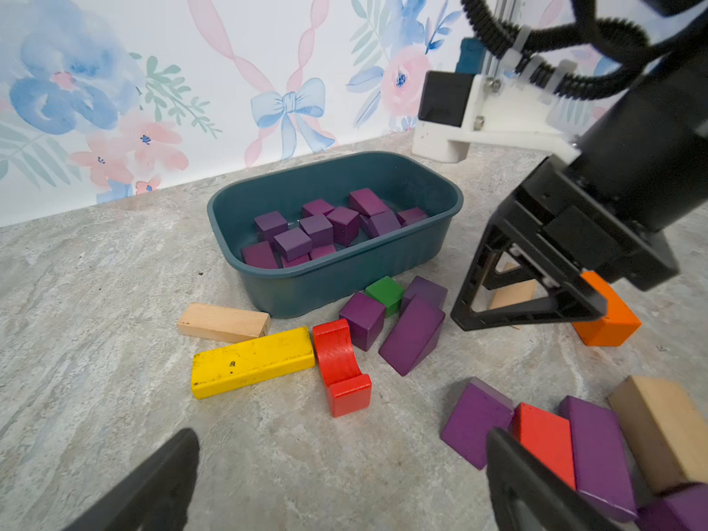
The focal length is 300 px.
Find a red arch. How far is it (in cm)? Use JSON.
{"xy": [341, 363], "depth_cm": 22.5}
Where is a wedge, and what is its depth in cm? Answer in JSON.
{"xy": [412, 332], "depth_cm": 23.4}
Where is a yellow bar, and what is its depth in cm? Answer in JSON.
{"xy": [252, 361], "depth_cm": 22.4}
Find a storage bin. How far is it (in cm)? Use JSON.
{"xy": [328, 284], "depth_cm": 25.7}
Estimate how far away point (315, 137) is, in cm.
58.2
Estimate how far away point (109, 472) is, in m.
0.187
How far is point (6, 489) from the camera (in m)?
0.180
